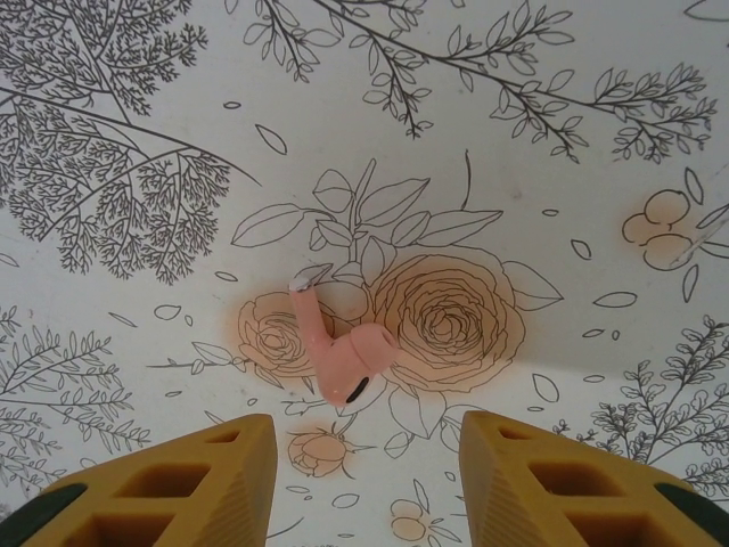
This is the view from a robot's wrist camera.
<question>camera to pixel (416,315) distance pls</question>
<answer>Approximately 4.3 inches.</answer>
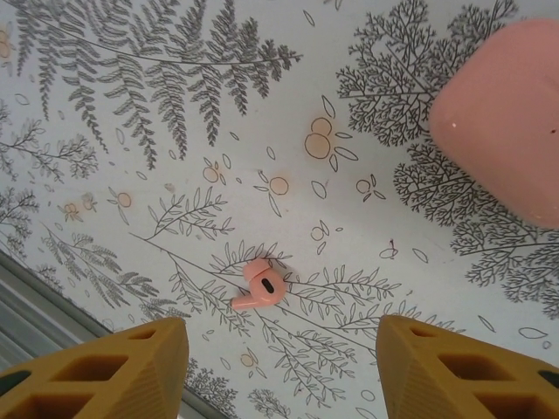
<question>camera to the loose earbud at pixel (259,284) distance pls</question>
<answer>Approximately 6.0 inches.</answer>
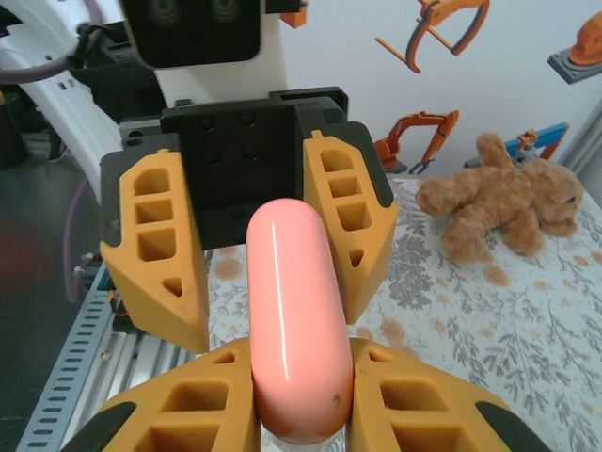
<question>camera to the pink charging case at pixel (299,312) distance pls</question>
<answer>Approximately 3.0 inches.</answer>
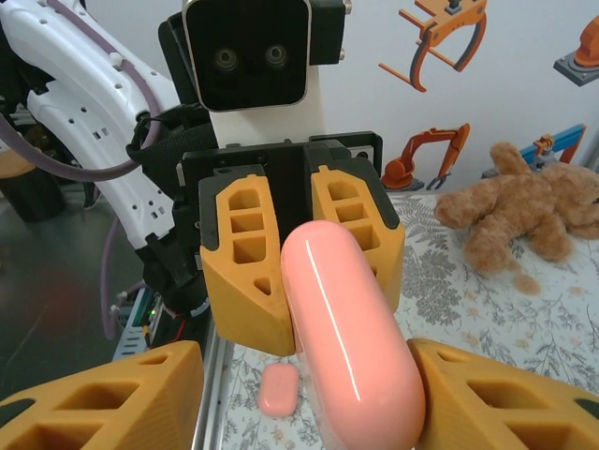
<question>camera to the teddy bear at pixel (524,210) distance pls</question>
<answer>Approximately 22.9 inches.</answer>
